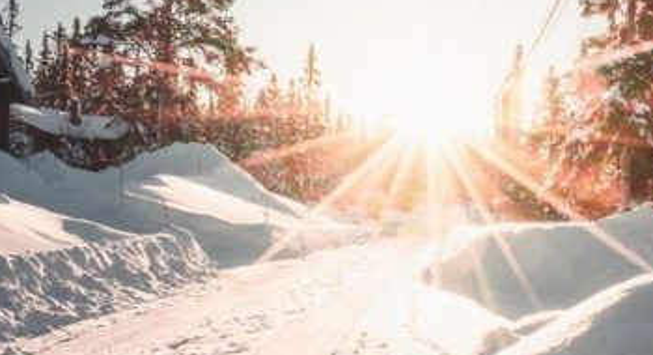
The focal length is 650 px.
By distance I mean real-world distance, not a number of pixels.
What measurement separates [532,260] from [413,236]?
18991 millimetres

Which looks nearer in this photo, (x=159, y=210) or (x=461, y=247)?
(x=461, y=247)

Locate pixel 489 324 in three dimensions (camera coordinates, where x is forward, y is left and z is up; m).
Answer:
(9.34, -2.38, -2.14)

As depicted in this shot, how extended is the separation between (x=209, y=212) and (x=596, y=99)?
537 inches

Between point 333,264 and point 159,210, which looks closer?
point 333,264

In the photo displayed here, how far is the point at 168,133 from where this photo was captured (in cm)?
3994

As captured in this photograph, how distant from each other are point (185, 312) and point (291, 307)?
161cm

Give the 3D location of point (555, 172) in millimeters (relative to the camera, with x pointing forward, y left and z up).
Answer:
(19399, -7067, 128)

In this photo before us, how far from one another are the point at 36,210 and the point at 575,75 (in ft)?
49.5

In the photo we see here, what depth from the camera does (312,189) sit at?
62.0 m

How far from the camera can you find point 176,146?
111 ft

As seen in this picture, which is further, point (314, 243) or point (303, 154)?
point (303, 154)

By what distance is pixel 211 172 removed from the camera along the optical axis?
33.9 metres

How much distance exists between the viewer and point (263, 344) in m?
8.29

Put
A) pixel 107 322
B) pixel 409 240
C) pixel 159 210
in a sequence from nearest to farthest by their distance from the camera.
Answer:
pixel 107 322, pixel 159 210, pixel 409 240

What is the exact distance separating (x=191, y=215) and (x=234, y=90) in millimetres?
16350

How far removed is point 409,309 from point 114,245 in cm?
630

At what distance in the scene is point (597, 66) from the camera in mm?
17593

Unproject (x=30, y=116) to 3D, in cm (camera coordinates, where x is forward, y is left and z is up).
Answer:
(5330, 2174, 463)

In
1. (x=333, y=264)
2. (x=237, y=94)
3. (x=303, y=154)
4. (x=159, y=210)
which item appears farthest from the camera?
(x=303, y=154)

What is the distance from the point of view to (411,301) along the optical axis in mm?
11344

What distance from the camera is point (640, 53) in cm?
1694

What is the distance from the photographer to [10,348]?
811cm
